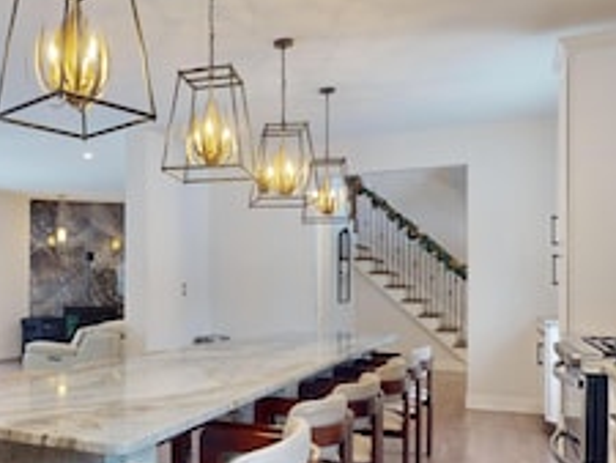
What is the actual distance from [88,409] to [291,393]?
142 cm

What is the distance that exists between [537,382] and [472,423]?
2.98 ft

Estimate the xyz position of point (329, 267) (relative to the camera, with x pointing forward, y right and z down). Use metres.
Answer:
(7.51, 0.15, 0.39)

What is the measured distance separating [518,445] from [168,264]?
3.30m

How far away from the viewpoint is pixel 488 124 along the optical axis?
691 centimetres

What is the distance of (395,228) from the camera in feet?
32.8

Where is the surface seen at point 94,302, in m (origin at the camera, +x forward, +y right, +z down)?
(11.04, -3.57, 1.18)

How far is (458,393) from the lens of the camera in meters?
7.74

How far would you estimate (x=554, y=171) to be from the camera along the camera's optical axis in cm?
675

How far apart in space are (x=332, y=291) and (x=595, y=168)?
3457 mm

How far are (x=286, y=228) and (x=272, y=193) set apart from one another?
122 inches

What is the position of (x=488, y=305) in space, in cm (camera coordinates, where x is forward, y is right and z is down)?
(671, 150, 69)

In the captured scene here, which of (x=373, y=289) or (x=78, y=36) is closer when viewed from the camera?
(x=78, y=36)

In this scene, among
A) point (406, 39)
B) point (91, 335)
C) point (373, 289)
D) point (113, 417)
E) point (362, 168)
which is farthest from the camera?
point (373, 289)

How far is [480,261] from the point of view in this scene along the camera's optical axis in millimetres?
6777

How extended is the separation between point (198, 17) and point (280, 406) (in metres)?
2.26

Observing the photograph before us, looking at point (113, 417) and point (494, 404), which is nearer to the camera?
point (113, 417)

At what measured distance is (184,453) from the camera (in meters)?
2.60

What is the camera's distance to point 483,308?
6724mm

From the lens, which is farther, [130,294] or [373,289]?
[373,289]

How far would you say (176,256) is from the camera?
6.78 meters

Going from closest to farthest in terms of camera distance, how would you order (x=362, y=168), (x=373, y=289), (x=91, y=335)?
(x=91, y=335)
(x=362, y=168)
(x=373, y=289)

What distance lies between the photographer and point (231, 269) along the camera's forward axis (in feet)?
24.8
